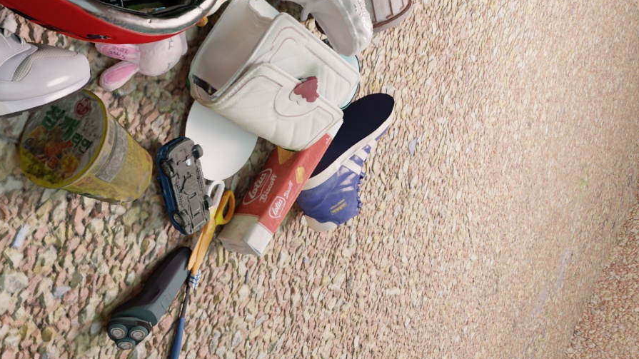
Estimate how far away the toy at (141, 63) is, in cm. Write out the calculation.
Edge pixels: (96, 49), (186, 38)
Physical span across the line of sight ≈ 9.4 cm
Span in pixels = sqrt((186 - 96)^2 + (49 - 38)^2) = 91 px
Focal length ≈ 660 px
Distance = focal length * physical span / span in pixels = 660 * 9.4 / 91 = 68.2 cm
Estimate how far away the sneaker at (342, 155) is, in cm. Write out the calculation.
Edge pixels: (385, 93), (313, 229)
Physical span across the line of sight ≈ 23.1 cm
Span in pixels = sqrt((385 - 313)^2 + (229 - 93)^2) = 154 px
Distance = focal length * physical span / span in pixels = 660 * 23.1 / 154 = 99.0 cm
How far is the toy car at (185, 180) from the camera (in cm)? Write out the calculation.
Edge pixels: (176, 138), (189, 235)
Physical span across the line of sight ≈ 11.4 cm
Span in pixels = sqrt((189 - 176)^2 + (235 - 138)^2) = 98 px
Distance = focal length * physical span / span in pixels = 660 * 11.4 / 98 = 76.8 cm
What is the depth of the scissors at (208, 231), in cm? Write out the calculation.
Edge pixels: (233, 192), (187, 269)
Physical span across the line of sight ≈ 11.1 cm
Span in pixels = sqrt((233 - 187)^2 + (269 - 192)^2) = 90 px
Distance = focal length * physical span / span in pixels = 660 * 11.1 / 90 = 81.4 cm
